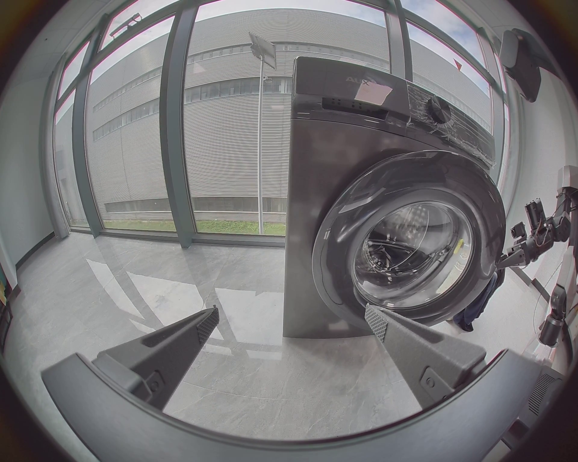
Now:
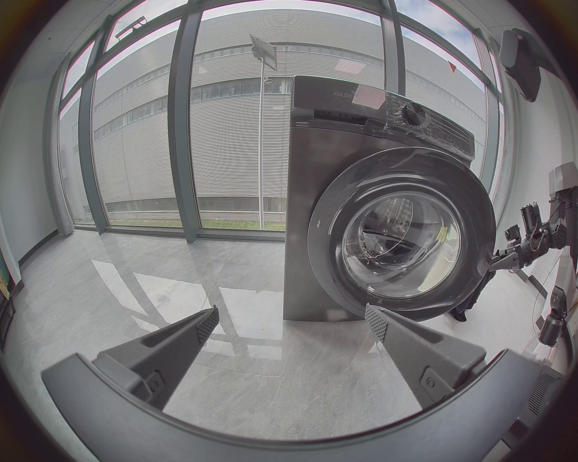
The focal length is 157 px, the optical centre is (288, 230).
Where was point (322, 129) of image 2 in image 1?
[331, 123]
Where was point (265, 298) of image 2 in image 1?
[264, 311]
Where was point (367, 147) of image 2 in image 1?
[386, 147]
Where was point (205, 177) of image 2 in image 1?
[202, 178]
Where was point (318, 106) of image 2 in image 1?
[328, 93]
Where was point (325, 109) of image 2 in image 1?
[335, 98]
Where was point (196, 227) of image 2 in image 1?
[191, 231]
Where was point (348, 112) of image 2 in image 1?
[363, 103]
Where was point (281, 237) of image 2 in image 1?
[281, 242]
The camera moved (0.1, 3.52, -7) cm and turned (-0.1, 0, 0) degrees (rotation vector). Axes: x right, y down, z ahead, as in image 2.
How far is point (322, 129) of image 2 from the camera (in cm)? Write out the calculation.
Match in image 1: (331, 123)
Lens distortion: too large to triangulate
Estimated depth ≈ 30.2 cm
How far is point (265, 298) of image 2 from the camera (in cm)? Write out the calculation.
Match in image 1: (264, 311)
Lens distortion: too large to triangulate
Estimated depth ≈ 74.9 cm
